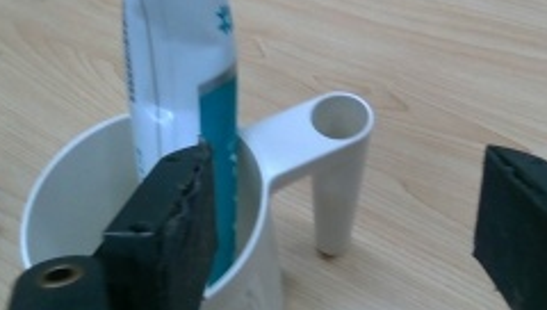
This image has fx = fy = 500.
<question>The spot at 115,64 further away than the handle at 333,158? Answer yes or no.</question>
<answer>yes</answer>
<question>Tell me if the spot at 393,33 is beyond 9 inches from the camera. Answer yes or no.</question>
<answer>yes</answer>
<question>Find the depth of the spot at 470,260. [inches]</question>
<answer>9.1 inches</answer>
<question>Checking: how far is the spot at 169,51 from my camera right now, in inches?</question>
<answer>5.7 inches</answer>
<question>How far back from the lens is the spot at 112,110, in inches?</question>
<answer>12.2 inches</answer>
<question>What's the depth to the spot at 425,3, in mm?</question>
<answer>340 millimeters</answer>
